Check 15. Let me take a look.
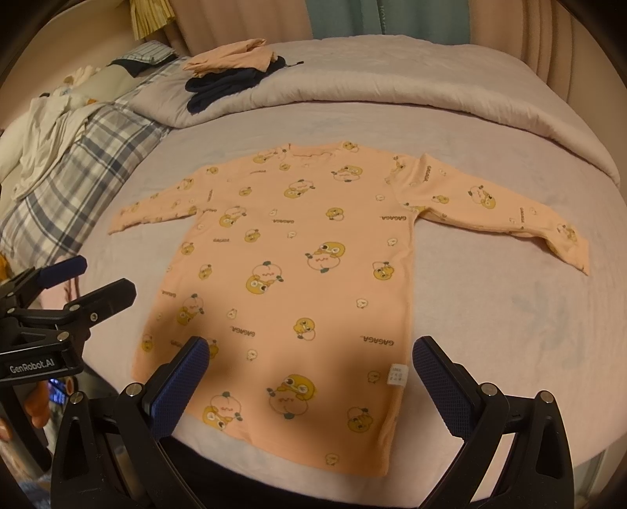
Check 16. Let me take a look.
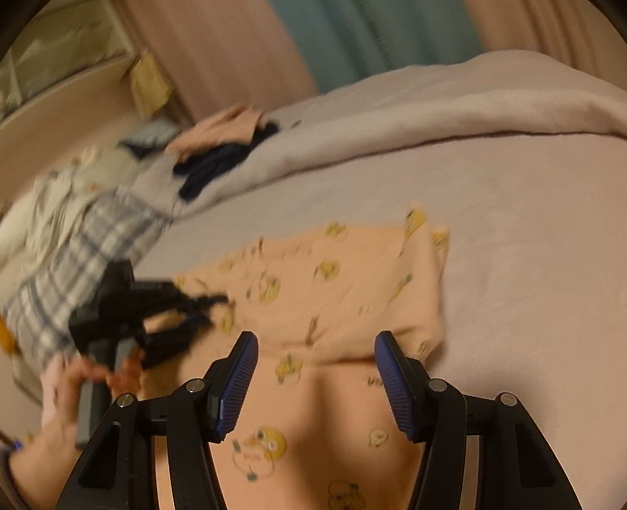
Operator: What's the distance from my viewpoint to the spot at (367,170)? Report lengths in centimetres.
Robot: Around 37.2 cm
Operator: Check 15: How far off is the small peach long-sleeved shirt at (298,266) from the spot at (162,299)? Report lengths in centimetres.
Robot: Around 20.0 cm
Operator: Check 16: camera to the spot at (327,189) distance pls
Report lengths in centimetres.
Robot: Around 38.6 cm
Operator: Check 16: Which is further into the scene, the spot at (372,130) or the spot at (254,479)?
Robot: The spot at (372,130)
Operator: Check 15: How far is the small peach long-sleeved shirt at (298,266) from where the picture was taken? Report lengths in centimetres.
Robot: Around 25.8 cm
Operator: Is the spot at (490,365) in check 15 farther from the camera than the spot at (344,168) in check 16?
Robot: No
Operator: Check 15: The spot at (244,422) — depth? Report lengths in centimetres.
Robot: Around 18.9 cm
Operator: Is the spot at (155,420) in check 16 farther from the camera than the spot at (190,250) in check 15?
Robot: No
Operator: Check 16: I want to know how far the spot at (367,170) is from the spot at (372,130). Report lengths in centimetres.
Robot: Around 6.9 cm
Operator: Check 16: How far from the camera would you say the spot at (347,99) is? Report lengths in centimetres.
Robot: Around 60.8 cm
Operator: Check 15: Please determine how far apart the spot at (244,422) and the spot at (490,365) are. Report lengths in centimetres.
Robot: Around 23.9 cm
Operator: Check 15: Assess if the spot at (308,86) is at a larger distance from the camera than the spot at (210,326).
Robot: Yes
